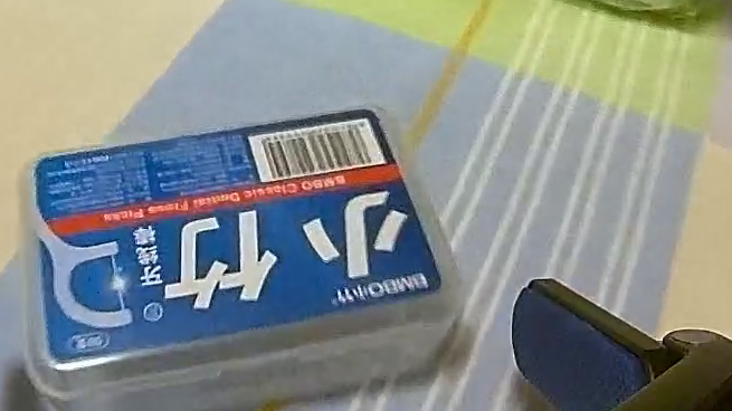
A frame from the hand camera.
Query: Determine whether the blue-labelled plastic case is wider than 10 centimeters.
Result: No
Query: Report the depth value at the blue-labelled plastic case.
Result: Approx. 15.7 centimeters
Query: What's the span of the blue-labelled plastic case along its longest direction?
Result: Approx. 8.1 centimeters
